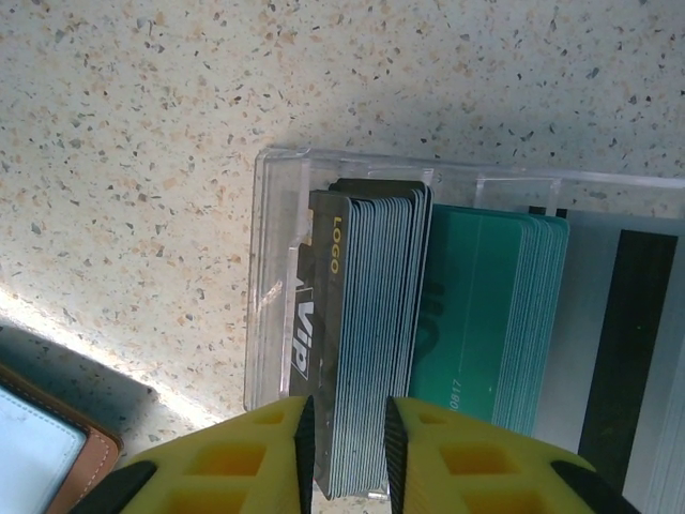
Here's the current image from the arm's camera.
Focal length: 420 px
Input: tool tip to the card holder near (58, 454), distance please
I need it in inches.
Output: 4.7
